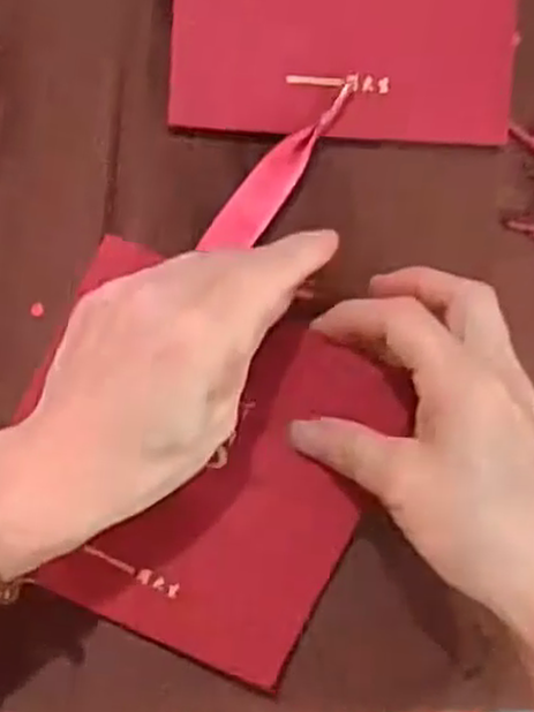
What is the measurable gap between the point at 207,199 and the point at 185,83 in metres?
0.046

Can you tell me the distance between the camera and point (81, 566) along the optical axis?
1.074 ft

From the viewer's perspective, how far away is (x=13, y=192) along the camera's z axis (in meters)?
0.350

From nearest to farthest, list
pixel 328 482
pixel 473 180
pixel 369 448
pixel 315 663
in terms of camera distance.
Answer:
1. pixel 369 448
2. pixel 328 482
3. pixel 473 180
4. pixel 315 663

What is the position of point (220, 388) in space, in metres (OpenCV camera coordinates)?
(-0.015, 0.011, 0.278)

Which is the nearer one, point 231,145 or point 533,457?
point 533,457

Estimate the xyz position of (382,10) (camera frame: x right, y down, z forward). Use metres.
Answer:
(0.045, -0.139, 0.370)

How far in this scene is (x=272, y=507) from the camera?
34.0 cm

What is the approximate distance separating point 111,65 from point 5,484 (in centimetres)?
18.5

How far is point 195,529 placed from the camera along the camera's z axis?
1.107ft

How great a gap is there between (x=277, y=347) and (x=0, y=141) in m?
0.141

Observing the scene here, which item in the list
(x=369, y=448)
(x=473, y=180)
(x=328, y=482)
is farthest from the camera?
(x=473, y=180)

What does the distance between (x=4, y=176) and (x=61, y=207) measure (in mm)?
26

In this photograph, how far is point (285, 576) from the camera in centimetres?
33.9

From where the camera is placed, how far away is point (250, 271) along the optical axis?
0.934ft

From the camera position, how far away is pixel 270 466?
0.339 m

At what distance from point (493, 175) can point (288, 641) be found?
21.0 cm

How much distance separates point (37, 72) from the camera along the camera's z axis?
1.153 feet

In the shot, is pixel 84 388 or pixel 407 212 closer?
pixel 84 388

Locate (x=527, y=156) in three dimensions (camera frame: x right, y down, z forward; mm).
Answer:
(107, -82, 381)

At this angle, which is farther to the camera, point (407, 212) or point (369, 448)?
point (407, 212)

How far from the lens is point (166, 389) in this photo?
0.265 m

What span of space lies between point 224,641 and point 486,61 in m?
0.259
